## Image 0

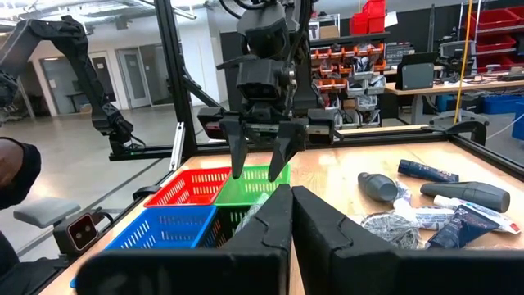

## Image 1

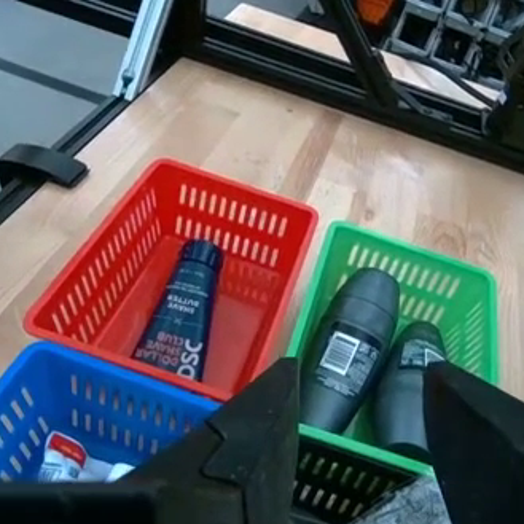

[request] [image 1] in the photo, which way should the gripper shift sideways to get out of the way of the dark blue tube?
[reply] Right.
